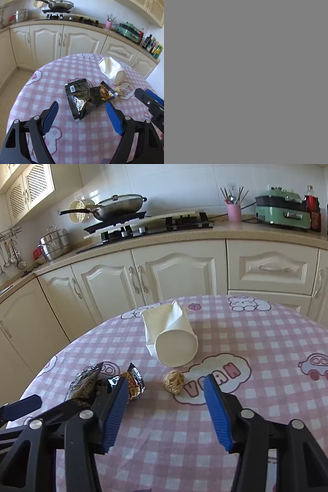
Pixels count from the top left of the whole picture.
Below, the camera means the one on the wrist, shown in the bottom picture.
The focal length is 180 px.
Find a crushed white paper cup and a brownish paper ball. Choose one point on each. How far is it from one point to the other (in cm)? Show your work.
Crushed white paper cup: pixel (172, 341), depth ≈ 20.4 cm
Brownish paper ball: pixel (174, 386), depth ≈ 18.7 cm
Difference across the image ≈ 4.8 cm
Depth difference = 20.4 - 18.7 = 1.7 cm
Total distance = √(difference across the image² + depth difference²) = √(4.8² + 1.7²) = 5.1 cm
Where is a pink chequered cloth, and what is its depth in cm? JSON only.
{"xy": [280, 343], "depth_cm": 21.2}
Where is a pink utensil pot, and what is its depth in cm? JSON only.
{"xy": [234, 212], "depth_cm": 78.8}
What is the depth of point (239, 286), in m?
0.688
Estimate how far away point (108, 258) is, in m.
0.773
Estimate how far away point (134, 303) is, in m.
0.912
